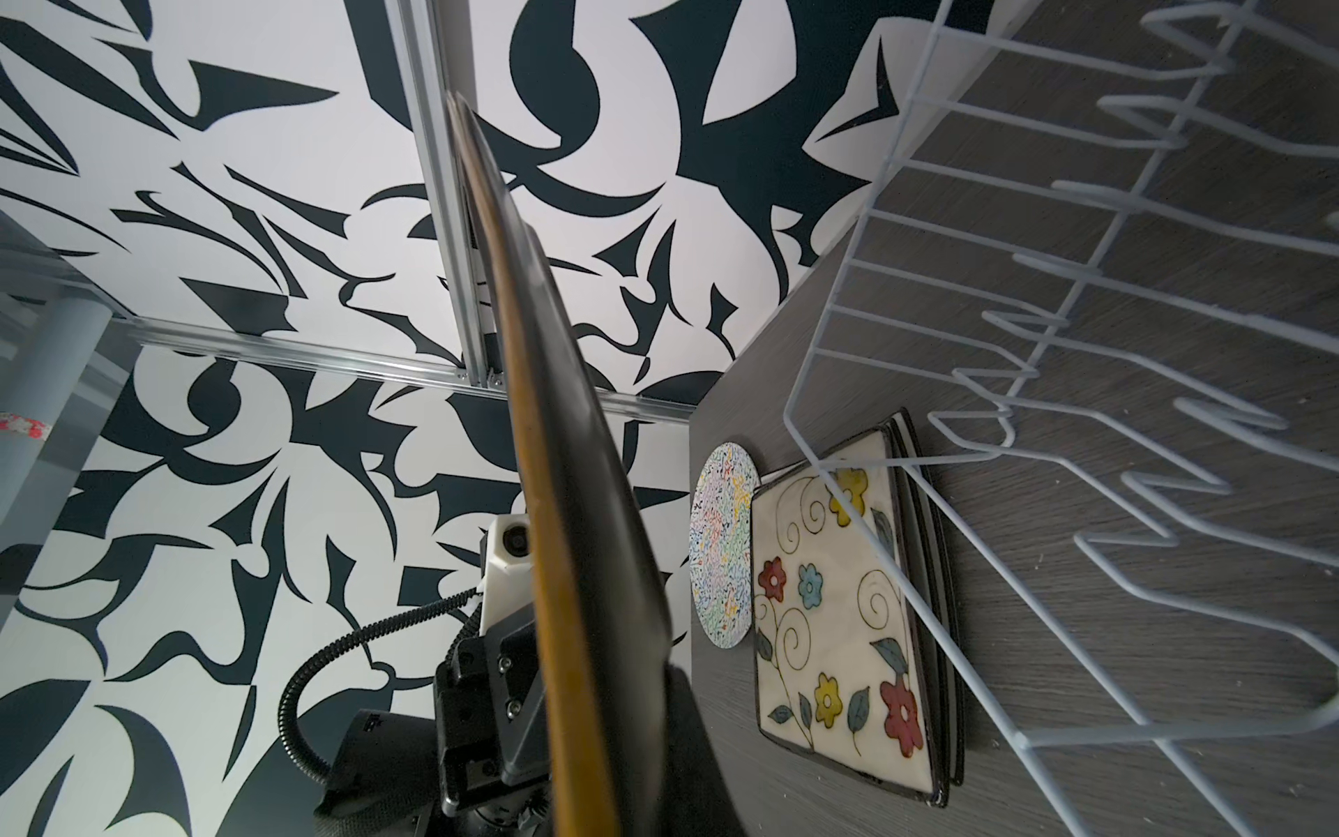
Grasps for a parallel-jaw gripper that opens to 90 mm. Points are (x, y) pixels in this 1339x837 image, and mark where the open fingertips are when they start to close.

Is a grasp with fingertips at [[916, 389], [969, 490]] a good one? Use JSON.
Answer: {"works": false, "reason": "finger_hits_object"}

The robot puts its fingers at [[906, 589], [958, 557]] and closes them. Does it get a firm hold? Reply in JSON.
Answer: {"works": false, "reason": "misses"}

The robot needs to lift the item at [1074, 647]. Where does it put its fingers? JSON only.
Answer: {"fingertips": [[953, 543], [998, 490]]}

